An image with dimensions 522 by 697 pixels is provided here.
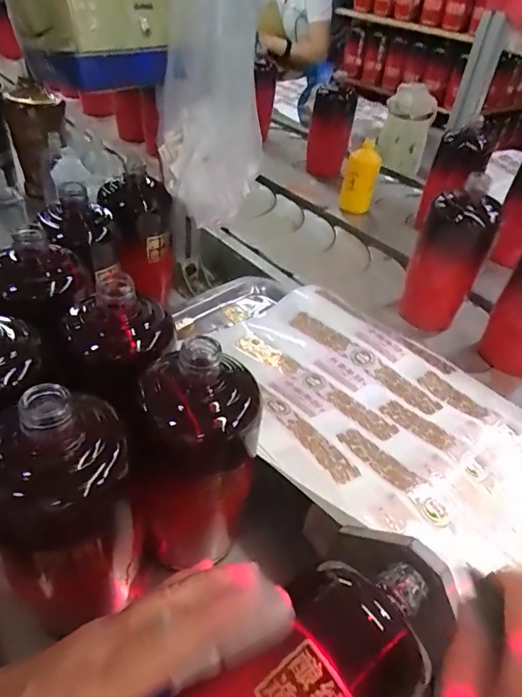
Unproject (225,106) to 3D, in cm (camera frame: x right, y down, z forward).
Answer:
(-3.6, -23.9, 46.6)

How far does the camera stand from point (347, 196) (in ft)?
2.61

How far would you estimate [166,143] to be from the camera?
490mm

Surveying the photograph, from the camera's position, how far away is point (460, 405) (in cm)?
46.6

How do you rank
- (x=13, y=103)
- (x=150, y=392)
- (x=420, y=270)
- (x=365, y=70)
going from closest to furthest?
(x=150, y=392) → (x=420, y=270) → (x=13, y=103) → (x=365, y=70)

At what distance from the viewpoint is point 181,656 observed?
7.67 inches

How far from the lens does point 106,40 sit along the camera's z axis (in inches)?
17.44

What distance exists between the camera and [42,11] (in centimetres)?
52.1

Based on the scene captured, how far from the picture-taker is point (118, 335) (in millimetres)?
314

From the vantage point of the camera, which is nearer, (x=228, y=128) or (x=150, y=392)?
(x=150, y=392)

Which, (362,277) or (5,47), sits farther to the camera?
(5,47)

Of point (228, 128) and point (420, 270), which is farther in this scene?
point (420, 270)

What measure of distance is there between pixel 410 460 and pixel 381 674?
0.633 ft

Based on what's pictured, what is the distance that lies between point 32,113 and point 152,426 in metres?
0.66

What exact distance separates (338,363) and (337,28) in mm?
2159

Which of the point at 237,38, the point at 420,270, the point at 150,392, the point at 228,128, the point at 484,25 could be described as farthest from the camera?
the point at 484,25

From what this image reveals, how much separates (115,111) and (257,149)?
60.2 centimetres

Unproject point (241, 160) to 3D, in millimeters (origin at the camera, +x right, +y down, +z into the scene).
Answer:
(-20, -195, 489)

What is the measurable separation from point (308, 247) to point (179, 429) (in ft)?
1.73

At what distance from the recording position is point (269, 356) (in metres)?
0.49

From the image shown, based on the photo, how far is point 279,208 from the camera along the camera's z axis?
0.83 metres

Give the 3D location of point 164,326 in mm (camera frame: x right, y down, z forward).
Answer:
(-71, -16, 346)

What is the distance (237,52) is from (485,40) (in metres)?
0.64
